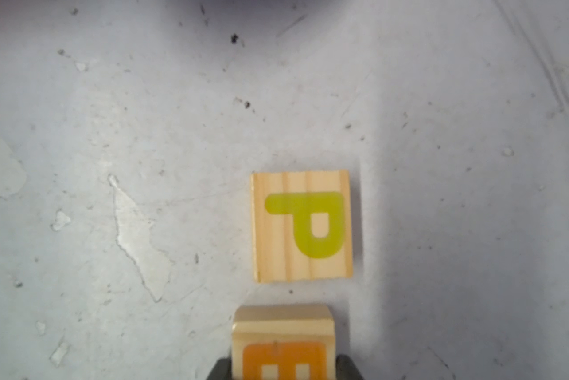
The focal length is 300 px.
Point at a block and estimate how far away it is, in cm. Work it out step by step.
Location: (301, 203)
Endpoints: (252, 228), (351, 224)
Size in the image = √((351 - 252)² + (228 - 224)²) = 99 px
Actual size ≈ 2.9 cm
Depth = focal length × actual size / size in the image = 300 × 2.9 / 99 = 8.8 cm
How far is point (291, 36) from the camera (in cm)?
10.2
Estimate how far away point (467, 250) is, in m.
0.106
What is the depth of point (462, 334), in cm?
10.5
